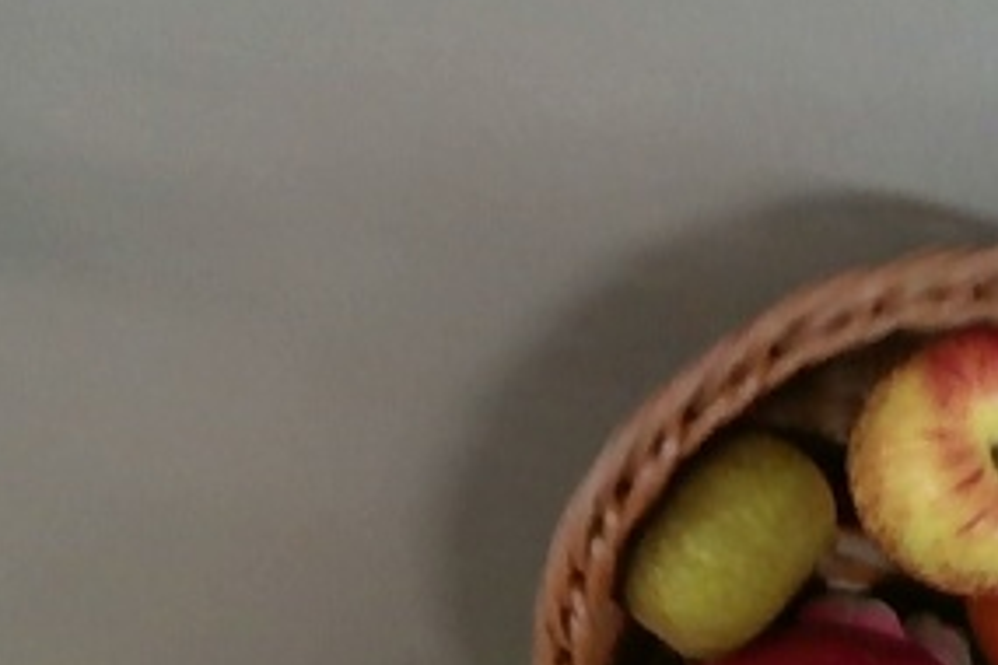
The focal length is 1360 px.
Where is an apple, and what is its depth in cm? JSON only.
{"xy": [992, 449], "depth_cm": 35.0}
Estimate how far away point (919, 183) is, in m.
0.400
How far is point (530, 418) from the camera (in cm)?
42.8
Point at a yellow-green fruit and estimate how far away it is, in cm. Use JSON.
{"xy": [737, 537], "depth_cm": 36.8}
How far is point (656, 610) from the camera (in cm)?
37.7
